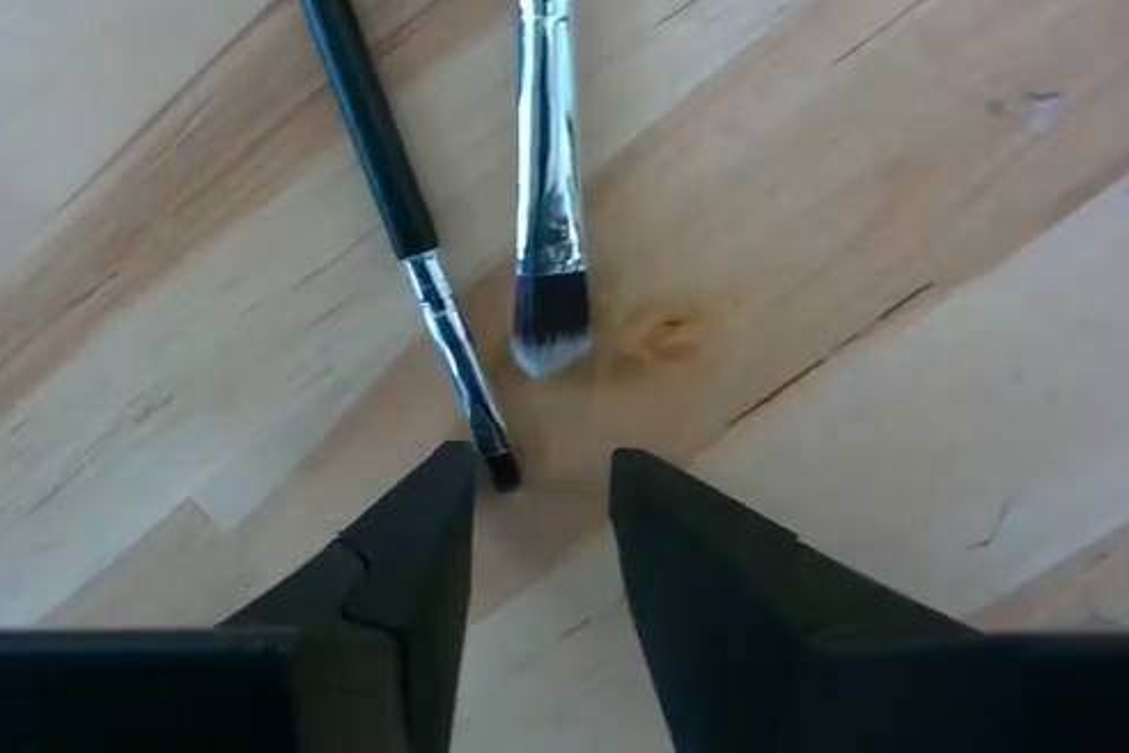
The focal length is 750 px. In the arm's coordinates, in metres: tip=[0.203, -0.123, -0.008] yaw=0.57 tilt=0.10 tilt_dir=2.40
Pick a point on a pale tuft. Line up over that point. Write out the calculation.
Pale tuft: pixel (551, 352)
Where the gripper would land: (545, 476)
Offset right in the picture: about -0.001 m
Offset up in the picture: about 0.021 m
Picture right, in the arm's axes = (cos(yaw), sin(yaw)) = (cos(0.57), sin(0.57)) = (0.842, 0.540)
Picture up, in the arm's axes = (-sin(yaw), cos(yaw)) = (-0.540, 0.842)
Move = offset right * picture right + offset up * picture up = -0.001 * (0.842, 0.540) + 0.021 * (-0.540, 0.842) = (-0.012, 0.017) m
Goal = tip + move = (0.203, -0.123) + (-0.012, 0.017) = (0.191, -0.106) m
Distance to move = sqrt((-0.012)^2 + 0.017^2) = 0.021 m
Lined up to begin with (within 0.02 m)? 0.021 >= 0.02, so no
